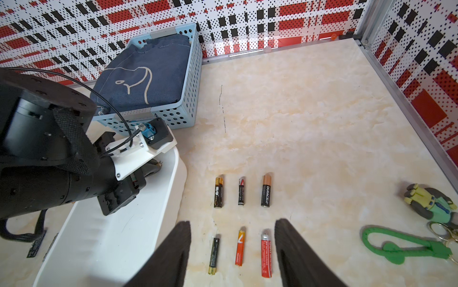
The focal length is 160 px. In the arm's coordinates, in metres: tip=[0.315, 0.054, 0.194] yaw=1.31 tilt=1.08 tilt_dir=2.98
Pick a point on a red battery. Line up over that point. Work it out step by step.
Red battery: at (266, 252)
Where the gripper would land: (252, 250)
Error right in the image ≈ 0.019 m
Error up in the image ≈ -0.002 m
Image right, in the arm's axes = (cos(yaw), sin(yaw)) = (cos(1.31), sin(1.31)) = (0.258, 0.966)
Image up, in the arm's axes = (-sin(yaw), cos(yaw)) = (-0.966, 0.258)
Move = error right · image right + error up · image up = 0.019 · (0.258, 0.966) + (-0.002) · (-0.966, 0.258) = (0.007, 0.018) m
Goal = tip + move = (0.315, 0.054) + (0.007, 0.018) = (0.322, 0.072) m
Distance to move = √(0.007² + 0.018²) = 0.019 m
Lined up already (within 0.02 m)? 0.019 < 0.02, so yes
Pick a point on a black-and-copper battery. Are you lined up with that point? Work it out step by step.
Black-and-copper battery: at (218, 182)
Where the gripper would land: (252, 250)
Error right in the image ≈ -0.055 m
Error up in the image ≈ 0.096 m
Image right, in the arm's axes = (cos(yaw), sin(yaw)) = (cos(1.31), sin(1.31)) = (0.258, 0.966)
Image up, in the arm's axes = (-sin(yaw), cos(yaw)) = (-0.966, 0.258)
Move = error right · image right + error up · image up = -0.055 · (0.258, 0.966) + 0.096 · (-0.966, 0.258) = (-0.107, -0.028) m
Goal = tip + move = (0.315, 0.054) + (-0.107, -0.028) = (0.208, 0.026) m
Distance to move = √((-0.107)² + (-0.028)²) = 0.111 m
Lined up (within 0.02 m)? 0.111 ≥ 0.02, so no
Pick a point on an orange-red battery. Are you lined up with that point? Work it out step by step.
Orange-red battery: at (240, 242)
Where the gripper would land: (252, 250)
Error right in the image ≈ -0.017 m
Error up in the image ≈ 0.009 m
Image right, in the arm's axes = (cos(yaw), sin(yaw)) = (cos(1.31), sin(1.31)) = (0.258, 0.966)
Image up, in the arm's axes = (-sin(yaw), cos(yaw)) = (-0.966, 0.258)
Move = error right · image right + error up · image up = -0.017 · (0.258, 0.966) + 0.009 · (-0.966, 0.258) = (-0.013, -0.014) m
Goal = tip + move = (0.315, 0.054) + (-0.013, -0.014) = (0.302, 0.040) m
Distance to move = √((-0.013)² + (-0.014)²) = 0.019 m
Lined up (within 0.02 m)? 0.019 < 0.02, so yes
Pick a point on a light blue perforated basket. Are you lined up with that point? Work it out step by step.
Light blue perforated basket: at (177, 113)
Where the gripper would land: (252, 250)
Error right in the image ≈ -0.139 m
Error up in the image ≈ 0.225 m
Image right, in the arm's axes = (cos(yaw), sin(yaw)) = (cos(1.31), sin(1.31)) = (0.258, 0.966)
Image up, in the arm's axes = (-sin(yaw), cos(yaw)) = (-0.966, 0.258)
Move = error right · image right + error up · image up = -0.139 · (0.258, 0.966) + 0.225 · (-0.966, 0.258) = (-0.253, -0.076) m
Goal = tip + move = (0.315, 0.054) + (-0.253, -0.076) = (0.062, -0.022) m
Distance to move = √((-0.253)² + (-0.076)²) = 0.264 m
Lined up (within 0.02 m)? 0.264 ≥ 0.02, so no
